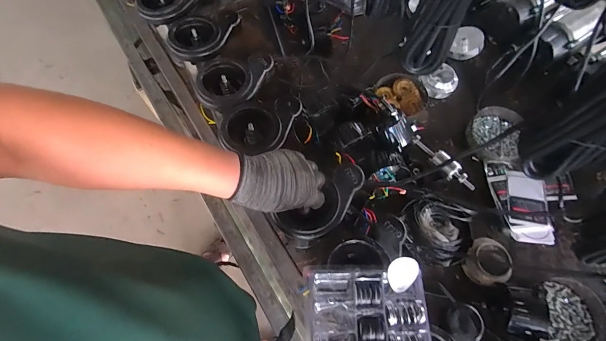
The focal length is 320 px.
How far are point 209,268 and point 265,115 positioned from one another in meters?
0.311

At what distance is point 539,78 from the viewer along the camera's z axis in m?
0.819

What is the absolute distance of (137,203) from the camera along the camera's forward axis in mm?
1508

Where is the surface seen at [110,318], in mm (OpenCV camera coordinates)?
(-148, 114, 250)

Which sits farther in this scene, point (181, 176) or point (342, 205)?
point (342, 205)

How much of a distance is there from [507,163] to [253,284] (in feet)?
2.039

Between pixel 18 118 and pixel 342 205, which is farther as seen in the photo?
pixel 342 205

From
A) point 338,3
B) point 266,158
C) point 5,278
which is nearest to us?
point 5,278

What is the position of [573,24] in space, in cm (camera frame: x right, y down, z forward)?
(69.5, -37.7, 83.6)

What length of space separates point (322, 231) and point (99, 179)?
31.4 centimetres

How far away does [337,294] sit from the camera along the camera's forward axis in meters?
0.381

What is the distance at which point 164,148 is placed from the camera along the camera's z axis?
37.9cm

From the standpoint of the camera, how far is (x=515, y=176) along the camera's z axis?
2.375 feet

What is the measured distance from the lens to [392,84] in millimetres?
848

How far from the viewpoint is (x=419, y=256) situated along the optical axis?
2.115ft

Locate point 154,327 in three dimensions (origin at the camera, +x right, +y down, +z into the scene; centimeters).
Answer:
(-12.9, 13.7, 28.2)

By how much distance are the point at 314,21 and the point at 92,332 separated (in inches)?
32.87

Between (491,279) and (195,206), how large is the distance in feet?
4.437

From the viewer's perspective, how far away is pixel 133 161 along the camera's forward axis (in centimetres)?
36.1

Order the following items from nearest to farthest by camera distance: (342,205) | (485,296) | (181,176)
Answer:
(181,176) < (342,205) < (485,296)

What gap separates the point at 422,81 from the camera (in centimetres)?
85.8

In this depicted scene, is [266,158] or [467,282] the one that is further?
[467,282]
